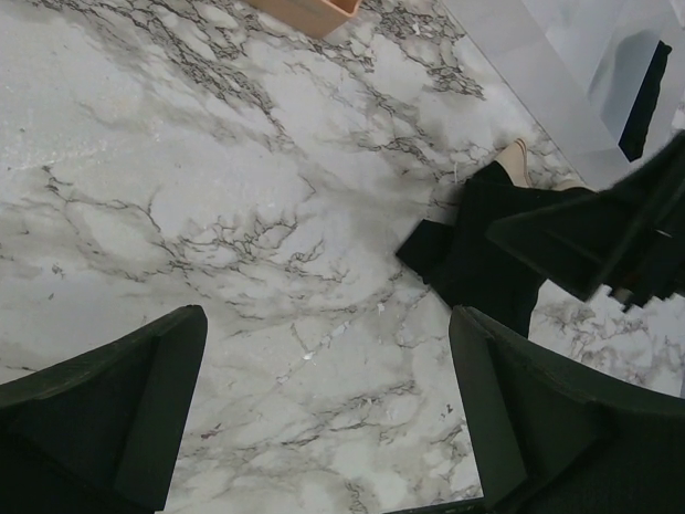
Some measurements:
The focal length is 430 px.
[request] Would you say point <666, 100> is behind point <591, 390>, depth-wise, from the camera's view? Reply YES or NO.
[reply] YES.
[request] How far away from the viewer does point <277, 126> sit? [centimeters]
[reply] Around 29.0 centimetres.
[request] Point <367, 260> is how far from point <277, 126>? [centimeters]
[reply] Just about 11.9 centimetres.
